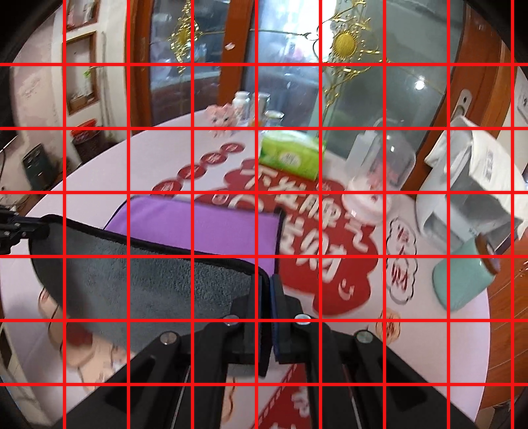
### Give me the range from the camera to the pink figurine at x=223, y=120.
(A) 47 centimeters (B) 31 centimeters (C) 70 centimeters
(A)

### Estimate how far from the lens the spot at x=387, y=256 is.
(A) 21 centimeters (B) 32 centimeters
(B)

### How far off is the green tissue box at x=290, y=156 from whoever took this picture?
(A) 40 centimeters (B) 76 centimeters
(A)

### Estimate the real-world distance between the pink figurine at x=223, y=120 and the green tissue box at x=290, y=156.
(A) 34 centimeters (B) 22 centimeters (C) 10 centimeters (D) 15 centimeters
(B)

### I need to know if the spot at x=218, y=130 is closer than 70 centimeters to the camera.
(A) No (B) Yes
(B)

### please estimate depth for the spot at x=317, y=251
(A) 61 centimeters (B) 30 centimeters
(B)

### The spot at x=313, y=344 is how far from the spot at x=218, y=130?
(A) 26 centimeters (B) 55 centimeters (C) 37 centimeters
(B)

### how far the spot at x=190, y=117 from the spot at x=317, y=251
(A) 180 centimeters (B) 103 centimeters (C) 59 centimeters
(C)

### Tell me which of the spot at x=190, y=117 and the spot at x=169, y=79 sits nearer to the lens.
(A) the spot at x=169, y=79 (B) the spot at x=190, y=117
(B)

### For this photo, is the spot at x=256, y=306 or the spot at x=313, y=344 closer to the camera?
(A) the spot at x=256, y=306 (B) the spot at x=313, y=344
(B)

